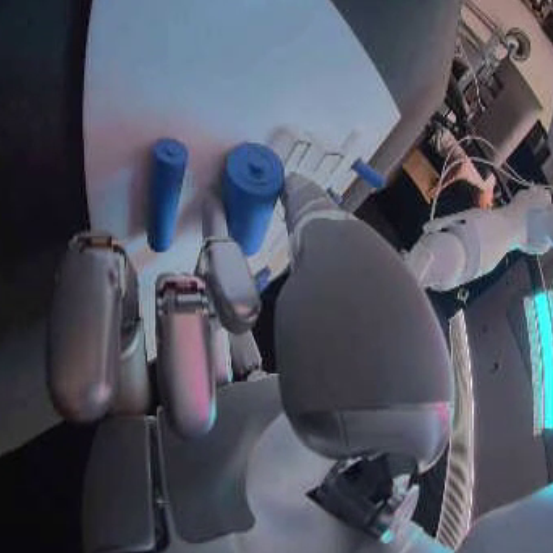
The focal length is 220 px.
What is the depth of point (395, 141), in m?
0.375
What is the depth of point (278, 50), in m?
0.083
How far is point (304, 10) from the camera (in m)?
0.073
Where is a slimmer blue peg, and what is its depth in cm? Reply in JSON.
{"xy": [165, 193], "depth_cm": 8.2}
